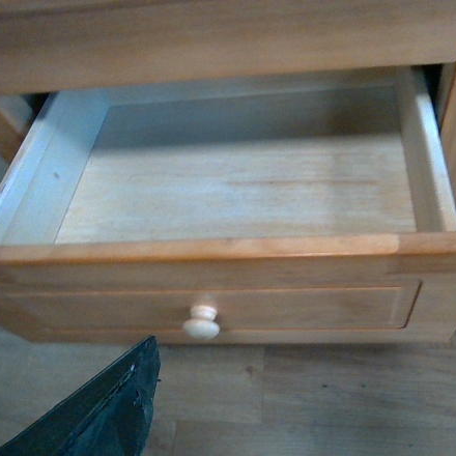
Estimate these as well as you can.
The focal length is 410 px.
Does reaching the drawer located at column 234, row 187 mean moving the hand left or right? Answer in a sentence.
It's left for the drawer located at column 234, row 187.

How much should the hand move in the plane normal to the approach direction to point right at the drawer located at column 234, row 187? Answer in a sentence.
Go 5.9 centimetres to the left and 7.7 centimetres down.

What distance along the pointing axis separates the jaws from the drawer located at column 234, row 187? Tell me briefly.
Around 30.8 centimetres to go.

